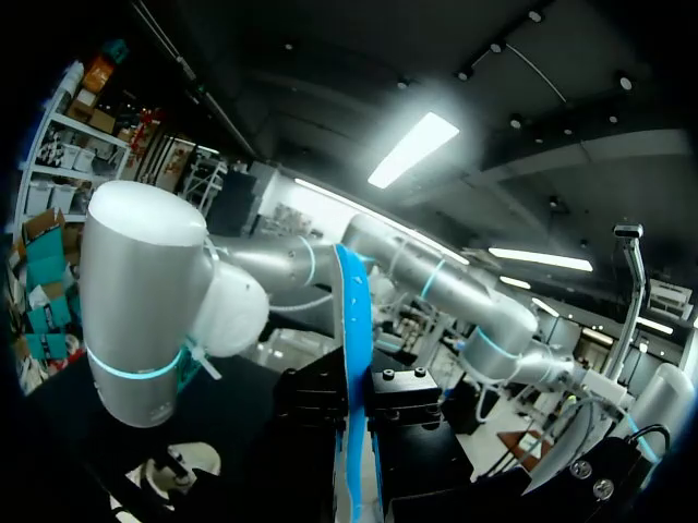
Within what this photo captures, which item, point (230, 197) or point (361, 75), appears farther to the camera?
point (361, 75)

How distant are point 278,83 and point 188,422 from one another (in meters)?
3.743

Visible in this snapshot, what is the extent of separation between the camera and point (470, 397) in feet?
5.510

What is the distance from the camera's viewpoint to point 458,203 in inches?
146.92

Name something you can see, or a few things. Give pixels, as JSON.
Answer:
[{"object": "insole", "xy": [351, 360]}]

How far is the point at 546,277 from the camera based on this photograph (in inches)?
159.80

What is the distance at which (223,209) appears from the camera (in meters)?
1.720

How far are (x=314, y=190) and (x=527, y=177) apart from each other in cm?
405.3

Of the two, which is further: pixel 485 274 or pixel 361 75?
pixel 485 274

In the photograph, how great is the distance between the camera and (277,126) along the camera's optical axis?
372.2cm

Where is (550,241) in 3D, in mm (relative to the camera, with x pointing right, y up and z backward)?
(3320, 445, -2863)

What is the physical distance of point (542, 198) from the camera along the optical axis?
2.303m

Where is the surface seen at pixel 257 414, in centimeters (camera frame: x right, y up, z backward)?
(-27.7, -42.0, -51.6)

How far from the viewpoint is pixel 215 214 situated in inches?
67.25

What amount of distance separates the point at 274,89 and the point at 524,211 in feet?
13.699

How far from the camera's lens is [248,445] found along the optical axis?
392 mm

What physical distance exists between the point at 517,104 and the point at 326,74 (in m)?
2.169

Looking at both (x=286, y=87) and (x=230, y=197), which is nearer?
(x=230, y=197)
